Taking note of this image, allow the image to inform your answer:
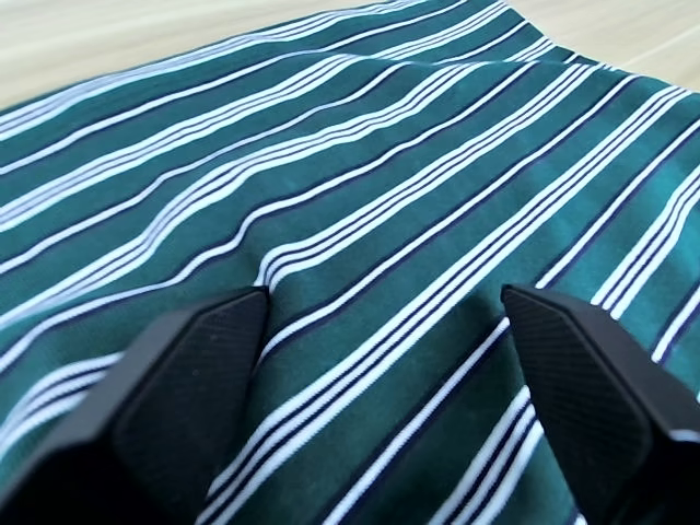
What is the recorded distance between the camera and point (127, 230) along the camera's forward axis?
112 mm

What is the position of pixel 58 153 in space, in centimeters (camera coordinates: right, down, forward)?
(-11.3, -4.8, 12.4)

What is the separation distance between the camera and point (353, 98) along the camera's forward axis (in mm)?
150

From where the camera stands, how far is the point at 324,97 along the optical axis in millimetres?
150

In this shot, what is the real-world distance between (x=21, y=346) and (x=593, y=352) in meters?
0.133

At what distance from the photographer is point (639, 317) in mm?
107

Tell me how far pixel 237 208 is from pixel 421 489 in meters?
0.099

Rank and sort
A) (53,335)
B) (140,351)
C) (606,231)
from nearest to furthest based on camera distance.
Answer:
(140,351), (53,335), (606,231)

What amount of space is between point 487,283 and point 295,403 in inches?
2.82

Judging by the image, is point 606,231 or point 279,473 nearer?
point 279,473

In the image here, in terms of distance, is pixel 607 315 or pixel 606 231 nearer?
pixel 607 315

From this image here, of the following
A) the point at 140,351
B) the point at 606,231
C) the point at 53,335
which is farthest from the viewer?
the point at 606,231

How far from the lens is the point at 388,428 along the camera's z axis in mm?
85

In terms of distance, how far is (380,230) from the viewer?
0.116 metres

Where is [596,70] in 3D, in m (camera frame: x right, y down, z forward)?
(0.123, -0.110, 0.171)

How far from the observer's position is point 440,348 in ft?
0.322

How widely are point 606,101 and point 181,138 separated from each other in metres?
0.195

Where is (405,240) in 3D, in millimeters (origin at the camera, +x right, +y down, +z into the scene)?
(16, -14, 115)

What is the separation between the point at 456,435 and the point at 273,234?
80 millimetres

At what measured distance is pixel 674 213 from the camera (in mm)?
129

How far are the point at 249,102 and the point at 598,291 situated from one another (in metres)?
0.156

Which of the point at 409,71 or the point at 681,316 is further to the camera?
the point at 409,71

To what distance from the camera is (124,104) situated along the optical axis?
5.41 inches
